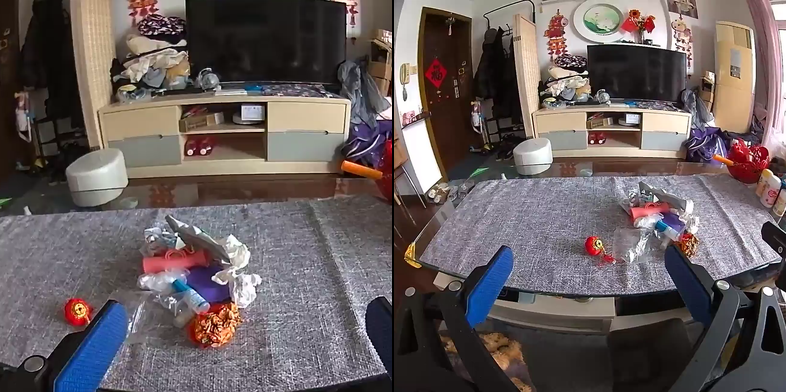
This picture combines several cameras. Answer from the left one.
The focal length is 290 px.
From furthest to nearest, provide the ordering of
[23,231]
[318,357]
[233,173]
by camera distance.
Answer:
[233,173]
[23,231]
[318,357]

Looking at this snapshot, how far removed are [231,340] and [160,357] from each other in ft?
0.28

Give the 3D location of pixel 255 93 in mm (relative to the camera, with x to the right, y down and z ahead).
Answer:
(323, -593, 1598)

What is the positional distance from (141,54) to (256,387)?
76.66 inches

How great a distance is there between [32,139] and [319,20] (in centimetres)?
232.7

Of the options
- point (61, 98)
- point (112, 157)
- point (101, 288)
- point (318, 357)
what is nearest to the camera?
point (318, 357)

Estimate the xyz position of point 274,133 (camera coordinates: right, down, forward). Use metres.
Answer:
(0.435, -0.360, 1.614)

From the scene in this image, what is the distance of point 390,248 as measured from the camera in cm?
40.9

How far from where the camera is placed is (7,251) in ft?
1.74

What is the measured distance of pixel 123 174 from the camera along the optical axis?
5.161 ft

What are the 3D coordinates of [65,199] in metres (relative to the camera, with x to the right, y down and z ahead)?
(-0.361, 0.002, 0.751)

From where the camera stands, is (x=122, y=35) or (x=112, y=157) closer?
(x=112, y=157)

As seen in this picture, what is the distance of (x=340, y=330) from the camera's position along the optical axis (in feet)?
0.96

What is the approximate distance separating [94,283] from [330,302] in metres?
0.35

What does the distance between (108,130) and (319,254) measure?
1.58 m

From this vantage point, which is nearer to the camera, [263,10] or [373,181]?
[373,181]

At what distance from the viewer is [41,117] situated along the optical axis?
2.10m

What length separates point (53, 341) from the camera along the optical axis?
1.064ft

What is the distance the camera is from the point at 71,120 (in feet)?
6.30

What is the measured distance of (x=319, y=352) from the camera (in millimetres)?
271

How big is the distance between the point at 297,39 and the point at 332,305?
1882 millimetres

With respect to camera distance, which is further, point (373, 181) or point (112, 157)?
point (112, 157)

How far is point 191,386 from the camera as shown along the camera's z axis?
0.849 feet
